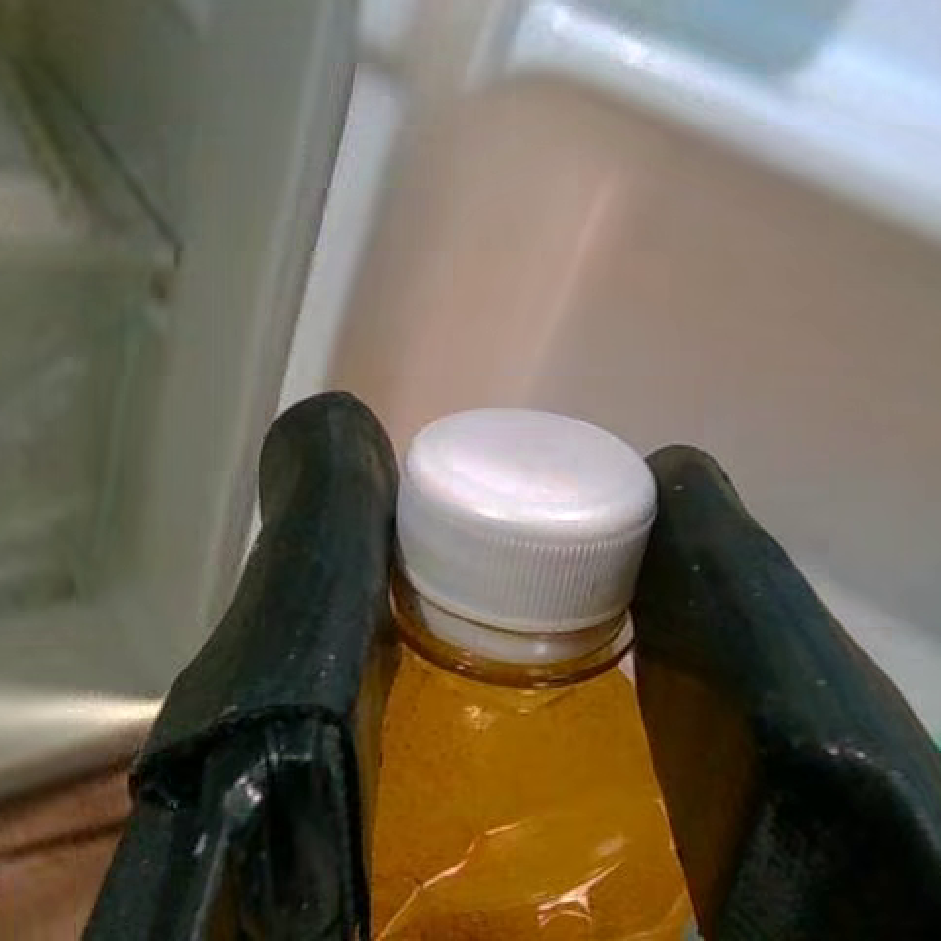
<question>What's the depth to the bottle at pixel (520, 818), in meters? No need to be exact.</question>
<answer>0.09</answer>
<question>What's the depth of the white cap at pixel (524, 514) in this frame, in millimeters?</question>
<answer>75</answer>
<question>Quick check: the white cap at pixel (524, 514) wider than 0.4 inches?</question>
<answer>yes</answer>
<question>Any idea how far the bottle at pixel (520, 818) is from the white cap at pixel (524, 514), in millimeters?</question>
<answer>40</answer>
